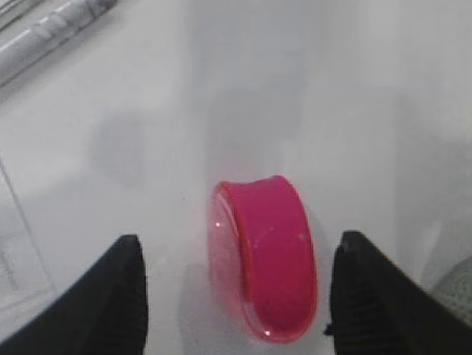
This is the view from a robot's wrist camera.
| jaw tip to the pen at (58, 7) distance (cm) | 7.5 |
